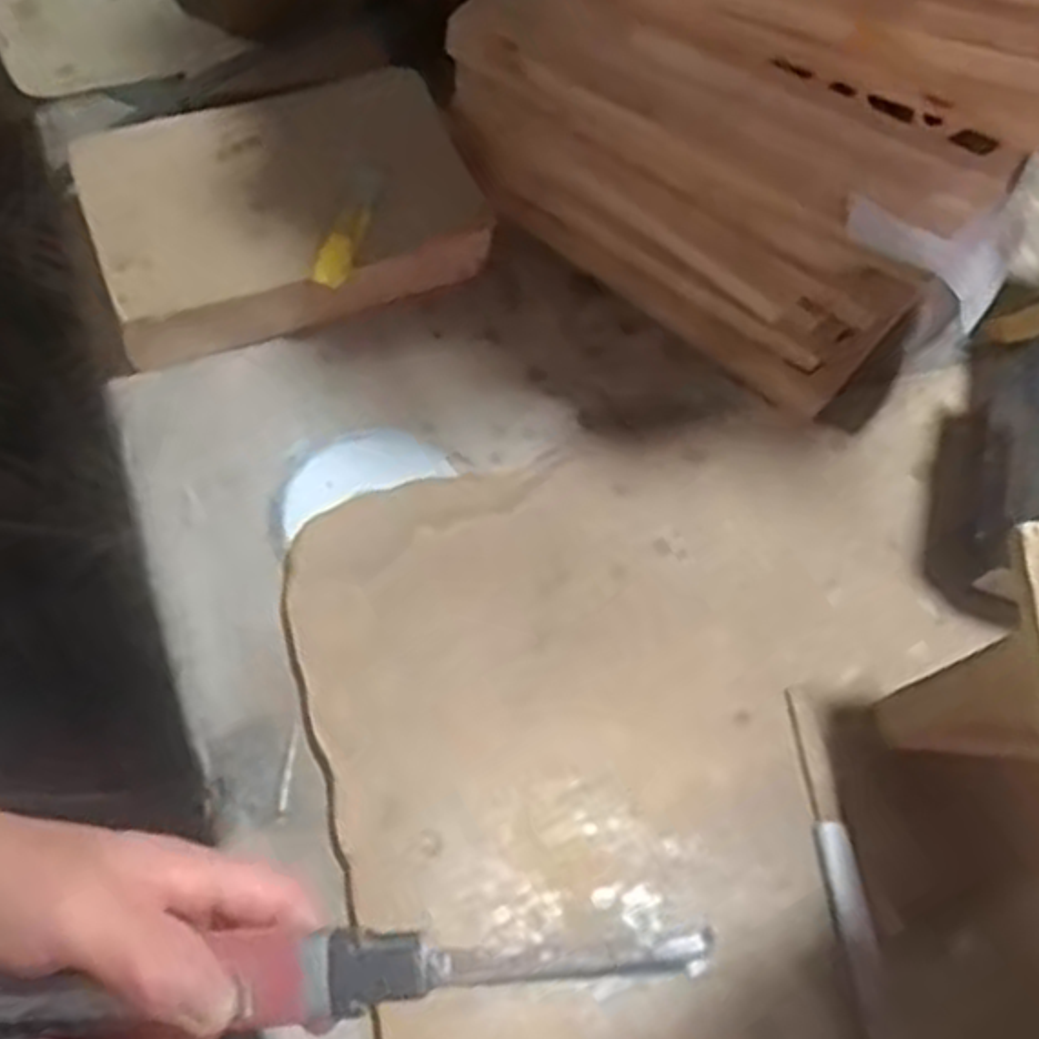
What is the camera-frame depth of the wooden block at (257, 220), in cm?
75.1
